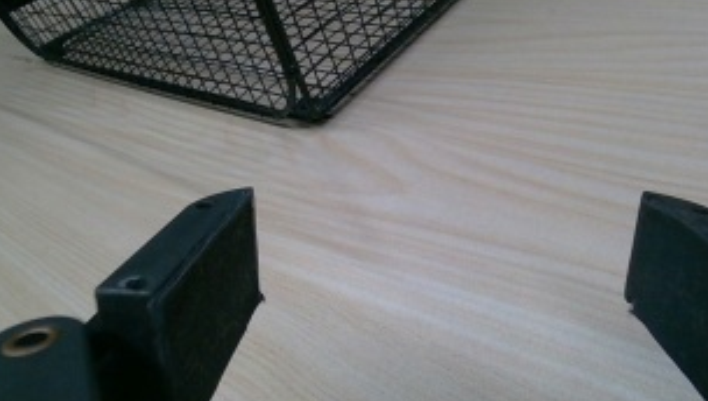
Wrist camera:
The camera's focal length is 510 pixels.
- What is the direct line distance between the surface at <369, 355> and the surface at <366, 183>?
[A] 2.1 in
[B] 1.4 in
[C] 4.4 in
[D] 3.0 in
- D
- Answer this for the image: the surface at <401, 171> closer to the camera than the surface at <618, 278>?
[A] Yes
[B] No
- B
- How far from the camera would you say the surface at <369, 355> is?
[A] 11.7 in
[B] 23.0 in
[C] 5.9 in
[D] 45.1 in
- C
- So how far away from us is the surface at <366, 183> in this picture?
[A] 15.9 in
[B] 8.1 in
- B
- What depth would a depth sensor at the camera report for the surface at <213, 78>?
[A] 2.8 in
[B] 1.3 in
[C] 5.7 in
[D] 11.7 in
- D
- For this image, determine the depth of the surface at <522, 101>.
[A] 12.8 in
[B] 8.5 in
[C] 28.9 in
[D] 19.2 in
- B
- Depth of the surface at <380, 43> from the viewer?
[A] 6.8 in
[B] 2.4 in
[C] 4.1 in
[D] 11.4 in
- D
